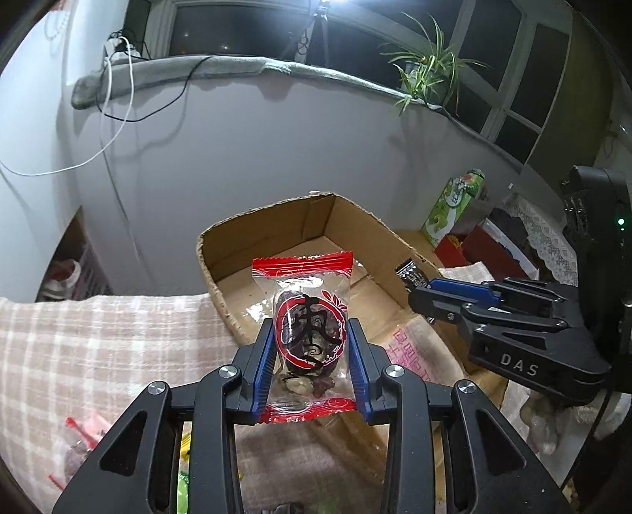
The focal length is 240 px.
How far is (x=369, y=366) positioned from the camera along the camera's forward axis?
7.8 centimetres

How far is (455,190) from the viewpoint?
69.6 cm

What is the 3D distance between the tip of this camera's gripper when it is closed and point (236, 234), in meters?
0.114

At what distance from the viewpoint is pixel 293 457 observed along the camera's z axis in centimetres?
13.3

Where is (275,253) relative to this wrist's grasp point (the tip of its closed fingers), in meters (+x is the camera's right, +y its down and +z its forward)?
(-0.039, -0.045, 0.128)

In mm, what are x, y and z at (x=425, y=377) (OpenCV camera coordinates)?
(85, 86, 153)

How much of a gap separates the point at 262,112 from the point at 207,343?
45.3 centimetres

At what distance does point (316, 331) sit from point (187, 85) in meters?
0.503

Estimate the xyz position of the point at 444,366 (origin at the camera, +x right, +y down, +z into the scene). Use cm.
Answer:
(11.0, 8.6, 16.8)

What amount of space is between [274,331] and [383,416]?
0.057m

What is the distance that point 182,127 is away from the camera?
0.396 meters

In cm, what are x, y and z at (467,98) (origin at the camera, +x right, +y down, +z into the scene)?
(112.4, -118.5, 118.3)

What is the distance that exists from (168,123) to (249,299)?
1.418ft

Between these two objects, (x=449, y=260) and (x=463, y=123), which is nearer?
(x=449, y=260)

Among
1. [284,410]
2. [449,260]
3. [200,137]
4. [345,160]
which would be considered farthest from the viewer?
[449,260]

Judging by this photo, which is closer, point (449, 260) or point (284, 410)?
point (284, 410)

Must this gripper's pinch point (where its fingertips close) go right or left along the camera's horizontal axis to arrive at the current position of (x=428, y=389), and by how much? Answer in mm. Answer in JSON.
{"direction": "right", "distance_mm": 40}

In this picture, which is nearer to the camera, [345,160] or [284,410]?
[284,410]

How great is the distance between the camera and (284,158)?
52.4 cm

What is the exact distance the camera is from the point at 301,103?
436mm

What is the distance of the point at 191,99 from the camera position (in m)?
0.360

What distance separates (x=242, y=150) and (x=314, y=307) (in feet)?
1.587

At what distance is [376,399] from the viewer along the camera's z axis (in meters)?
0.066

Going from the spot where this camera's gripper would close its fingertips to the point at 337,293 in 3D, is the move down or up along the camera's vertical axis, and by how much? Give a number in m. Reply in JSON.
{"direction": "up", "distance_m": 0.020}

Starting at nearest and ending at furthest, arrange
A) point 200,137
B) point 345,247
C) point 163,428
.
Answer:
1. point 163,428
2. point 345,247
3. point 200,137

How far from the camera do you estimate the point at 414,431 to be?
48mm

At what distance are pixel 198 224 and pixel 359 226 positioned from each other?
18.73 inches
